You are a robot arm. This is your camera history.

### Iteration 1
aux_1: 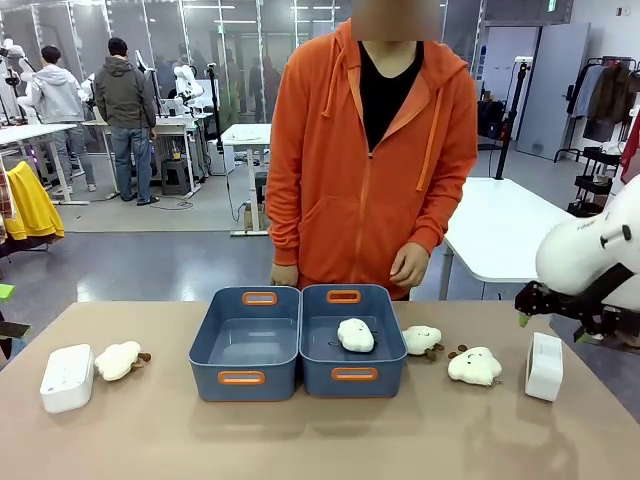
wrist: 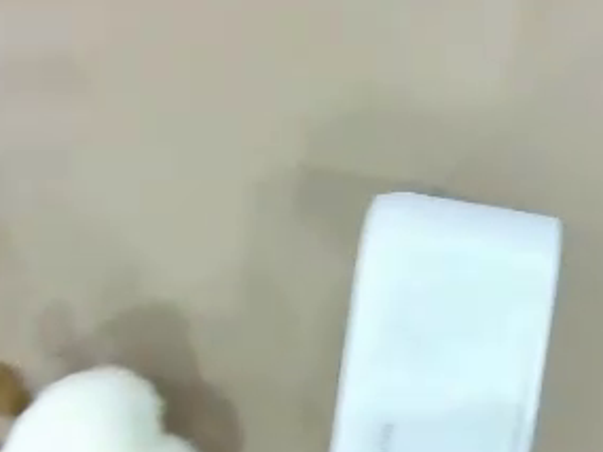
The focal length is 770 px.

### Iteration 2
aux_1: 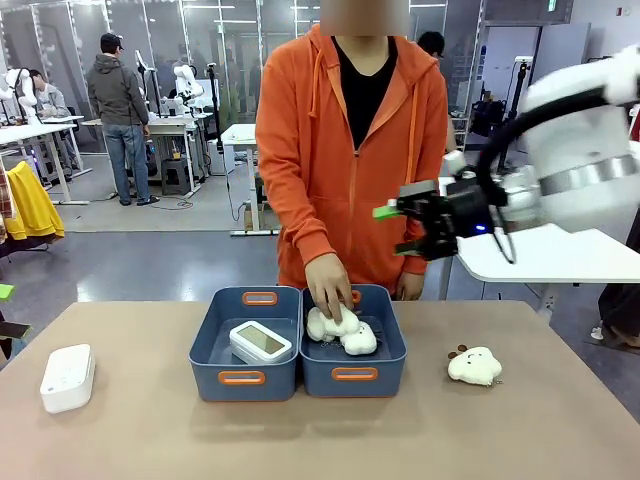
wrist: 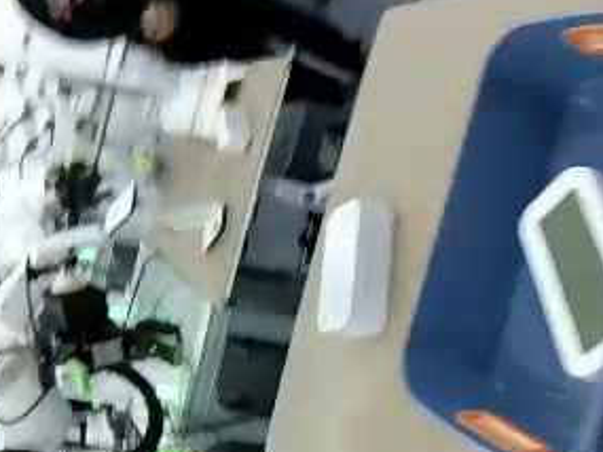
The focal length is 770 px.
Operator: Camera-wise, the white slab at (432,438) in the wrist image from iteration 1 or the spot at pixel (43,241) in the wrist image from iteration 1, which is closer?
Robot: the white slab at (432,438) in the wrist image from iteration 1
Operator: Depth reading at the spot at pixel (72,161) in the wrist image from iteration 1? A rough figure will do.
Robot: roughly 28 centimetres
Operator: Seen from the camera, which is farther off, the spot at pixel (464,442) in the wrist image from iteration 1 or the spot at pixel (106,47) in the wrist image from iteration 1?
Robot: the spot at pixel (106,47) in the wrist image from iteration 1
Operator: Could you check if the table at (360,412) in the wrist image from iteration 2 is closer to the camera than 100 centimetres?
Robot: yes
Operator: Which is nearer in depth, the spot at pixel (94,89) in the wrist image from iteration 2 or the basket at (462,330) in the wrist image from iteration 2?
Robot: the basket at (462,330) in the wrist image from iteration 2
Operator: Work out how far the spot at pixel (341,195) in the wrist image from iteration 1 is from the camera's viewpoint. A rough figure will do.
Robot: roughly 25 centimetres
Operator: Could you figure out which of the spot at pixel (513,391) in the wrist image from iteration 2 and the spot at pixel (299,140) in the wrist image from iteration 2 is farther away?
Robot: the spot at pixel (299,140) in the wrist image from iteration 2
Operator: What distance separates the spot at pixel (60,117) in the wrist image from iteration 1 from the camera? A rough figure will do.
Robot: roughly 28 centimetres
